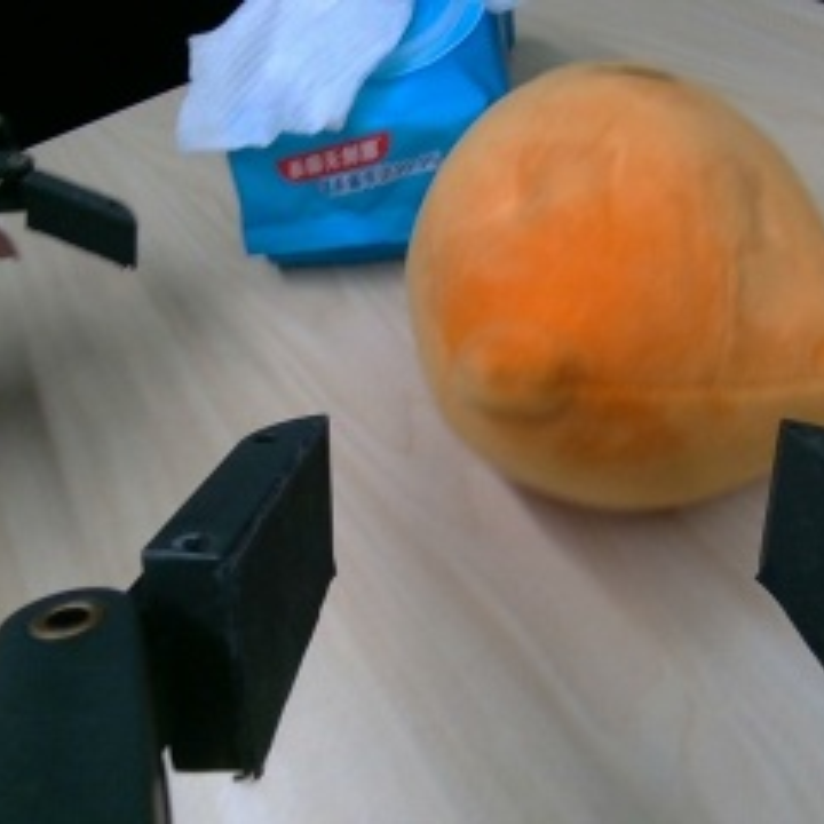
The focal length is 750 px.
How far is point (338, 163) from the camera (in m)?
0.292
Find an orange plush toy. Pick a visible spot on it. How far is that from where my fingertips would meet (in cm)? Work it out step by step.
Where the fingertips would meet: at (535, 469), depth: about 11.2 cm
Orange plush toy: at (633, 293), depth: about 16.5 cm
Ahead = object depth - fingertip depth = 16.5 - 11.2 = 5.3 cm
Right of the fingertips: about 2.6 cm
Down from the fingertips: about -3.5 cm
Distance = sqrt(ahead^2 + right^2 + down^2) = sqrt(5.3^2 + 2.6^2 + (-3.5)^2) = 6.9 cm
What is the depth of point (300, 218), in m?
0.306
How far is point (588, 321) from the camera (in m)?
0.164
